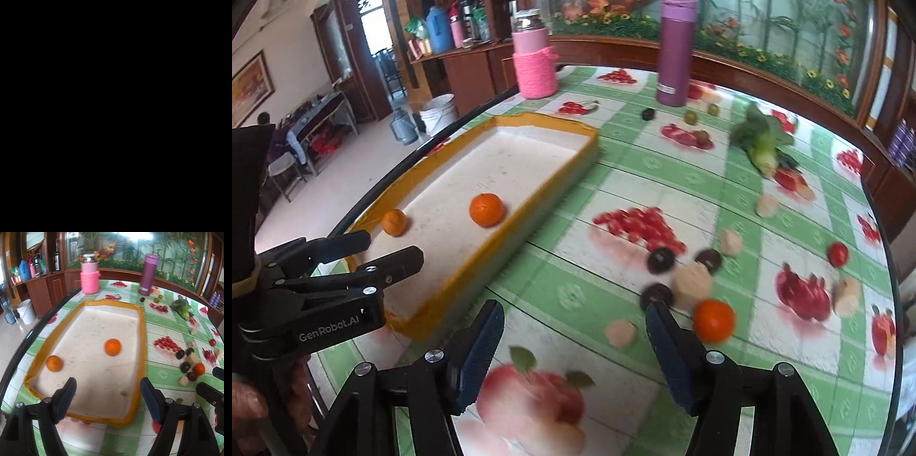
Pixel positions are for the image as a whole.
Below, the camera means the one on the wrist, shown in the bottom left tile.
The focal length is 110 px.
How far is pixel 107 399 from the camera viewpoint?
0.160 metres

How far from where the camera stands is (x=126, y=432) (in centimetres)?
12.5

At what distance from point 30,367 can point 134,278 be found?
4.134 ft

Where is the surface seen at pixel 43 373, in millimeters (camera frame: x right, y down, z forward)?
(-139, 58, 175)

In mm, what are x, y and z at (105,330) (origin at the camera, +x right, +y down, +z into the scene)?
(-16, -35, 272)

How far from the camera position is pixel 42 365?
0.587 feet

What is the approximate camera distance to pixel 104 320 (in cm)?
29.8

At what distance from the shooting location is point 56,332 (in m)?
0.216

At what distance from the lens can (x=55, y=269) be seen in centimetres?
104.3

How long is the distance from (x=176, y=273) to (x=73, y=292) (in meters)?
1.301

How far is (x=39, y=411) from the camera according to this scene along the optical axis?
51mm

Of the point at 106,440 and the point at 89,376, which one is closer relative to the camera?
the point at 106,440

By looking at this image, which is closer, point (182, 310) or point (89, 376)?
point (89, 376)

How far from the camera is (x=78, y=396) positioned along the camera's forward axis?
159 mm

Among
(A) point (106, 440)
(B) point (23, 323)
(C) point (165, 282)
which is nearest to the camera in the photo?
(A) point (106, 440)

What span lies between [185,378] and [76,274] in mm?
1413

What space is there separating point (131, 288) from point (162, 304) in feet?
0.639
